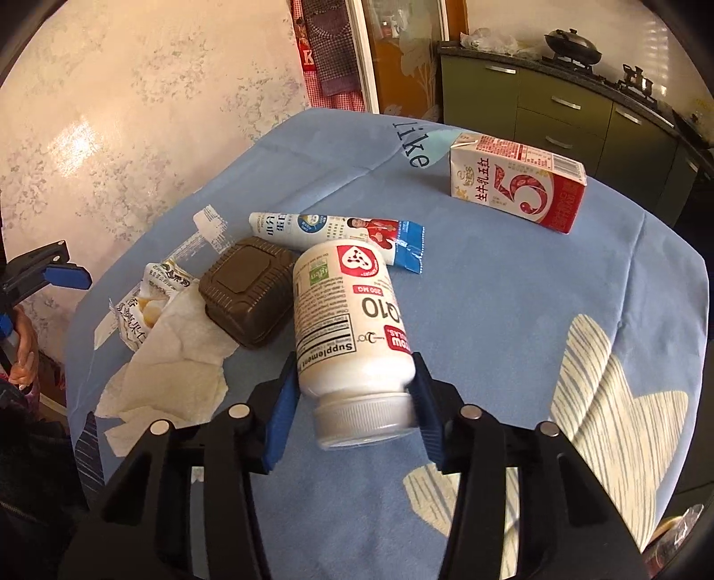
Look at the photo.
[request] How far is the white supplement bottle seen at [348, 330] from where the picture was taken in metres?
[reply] 0.099 m
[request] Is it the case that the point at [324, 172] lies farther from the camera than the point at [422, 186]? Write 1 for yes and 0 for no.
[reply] 1
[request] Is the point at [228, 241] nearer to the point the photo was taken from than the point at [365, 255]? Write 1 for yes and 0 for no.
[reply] 0
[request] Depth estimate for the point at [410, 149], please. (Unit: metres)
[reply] 0.278 m
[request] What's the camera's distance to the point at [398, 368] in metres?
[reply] 0.094 m
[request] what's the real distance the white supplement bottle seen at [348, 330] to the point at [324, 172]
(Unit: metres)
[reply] 0.245 m
